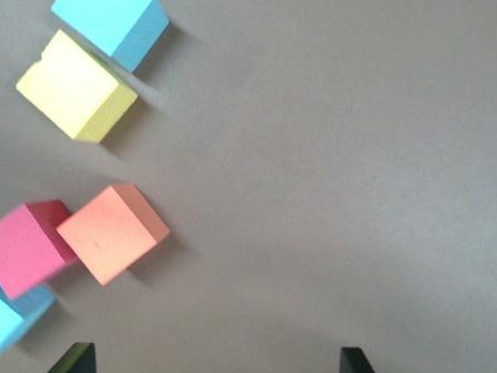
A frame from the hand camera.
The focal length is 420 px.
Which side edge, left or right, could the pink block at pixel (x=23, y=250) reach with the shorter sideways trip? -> left
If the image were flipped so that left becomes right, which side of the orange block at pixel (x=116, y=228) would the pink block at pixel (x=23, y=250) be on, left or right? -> right
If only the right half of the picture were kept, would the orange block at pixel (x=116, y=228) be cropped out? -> yes
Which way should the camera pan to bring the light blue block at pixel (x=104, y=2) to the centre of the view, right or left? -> left
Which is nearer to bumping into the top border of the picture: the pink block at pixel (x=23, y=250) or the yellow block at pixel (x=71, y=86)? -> the yellow block
